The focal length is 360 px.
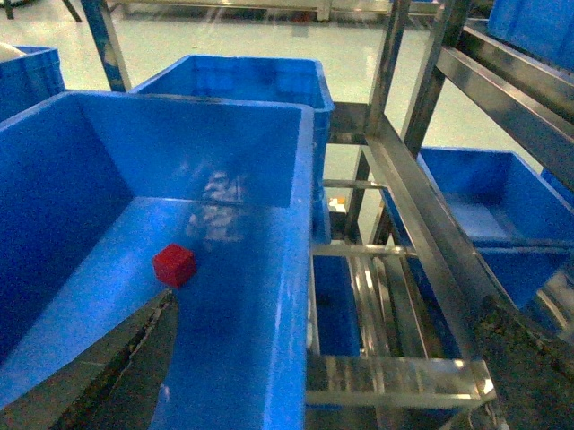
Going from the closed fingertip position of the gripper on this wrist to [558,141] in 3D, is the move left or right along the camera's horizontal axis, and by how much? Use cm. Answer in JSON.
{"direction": "right", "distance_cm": 29.8}

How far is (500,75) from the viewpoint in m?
0.638

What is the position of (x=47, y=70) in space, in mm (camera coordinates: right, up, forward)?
(-579, 361, 837)

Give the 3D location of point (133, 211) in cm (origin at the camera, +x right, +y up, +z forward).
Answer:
(-25.4, 1.8, 56.4)

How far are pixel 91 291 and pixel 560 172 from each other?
569 millimetres

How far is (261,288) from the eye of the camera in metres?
0.449

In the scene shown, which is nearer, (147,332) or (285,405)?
(147,332)

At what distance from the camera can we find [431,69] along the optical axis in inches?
32.10

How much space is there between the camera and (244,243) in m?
0.519

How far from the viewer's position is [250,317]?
1.355 feet

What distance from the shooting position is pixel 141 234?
1.715ft

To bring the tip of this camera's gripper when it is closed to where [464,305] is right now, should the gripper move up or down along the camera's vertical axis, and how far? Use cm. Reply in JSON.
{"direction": "down", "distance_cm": 8.5}

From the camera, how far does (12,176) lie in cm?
40.2

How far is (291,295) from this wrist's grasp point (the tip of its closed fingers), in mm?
121

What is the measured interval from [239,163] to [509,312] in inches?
19.47

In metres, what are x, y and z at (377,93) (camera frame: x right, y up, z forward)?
(0.206, 0.325, 0.895)

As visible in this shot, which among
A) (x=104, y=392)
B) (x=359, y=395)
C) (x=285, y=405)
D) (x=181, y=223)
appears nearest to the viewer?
(x=104, y=392)

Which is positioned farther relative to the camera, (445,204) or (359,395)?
(445,204)

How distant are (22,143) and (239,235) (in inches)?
11.27

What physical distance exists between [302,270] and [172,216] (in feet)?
1.245

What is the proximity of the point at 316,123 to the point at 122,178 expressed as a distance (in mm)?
324

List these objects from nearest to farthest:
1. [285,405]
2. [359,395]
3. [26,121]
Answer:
[285,405], [359,395], [26,121]

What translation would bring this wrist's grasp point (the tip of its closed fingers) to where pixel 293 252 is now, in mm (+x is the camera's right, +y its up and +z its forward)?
(-9, 3, 151)

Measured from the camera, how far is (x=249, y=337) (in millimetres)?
391

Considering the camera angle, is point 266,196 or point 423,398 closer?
point 423,398

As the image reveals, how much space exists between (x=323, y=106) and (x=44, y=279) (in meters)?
0.467

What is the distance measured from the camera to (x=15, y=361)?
1.170ft
